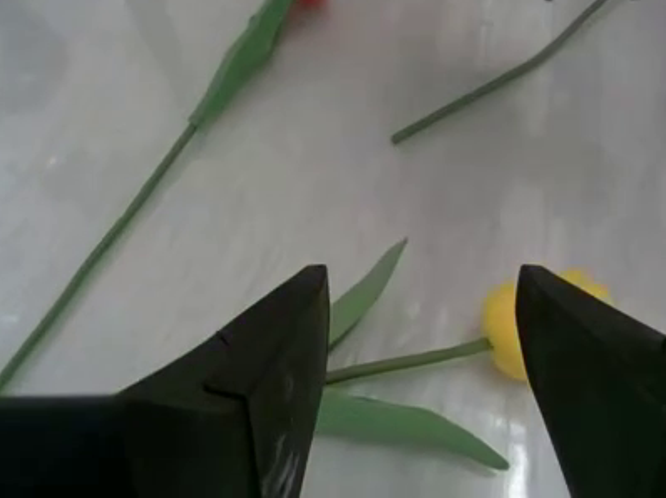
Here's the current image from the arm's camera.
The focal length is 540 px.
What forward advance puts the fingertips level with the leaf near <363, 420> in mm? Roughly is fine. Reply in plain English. Roughly 61mm.
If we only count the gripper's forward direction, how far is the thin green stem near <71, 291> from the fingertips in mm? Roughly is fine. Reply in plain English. 107mm along the approach axis.
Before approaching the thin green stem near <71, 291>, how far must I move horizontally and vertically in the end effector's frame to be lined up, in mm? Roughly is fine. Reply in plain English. Shift 141mm left and 62mm down.
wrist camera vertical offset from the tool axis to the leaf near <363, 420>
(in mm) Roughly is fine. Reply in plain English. Approximately 89mm down.
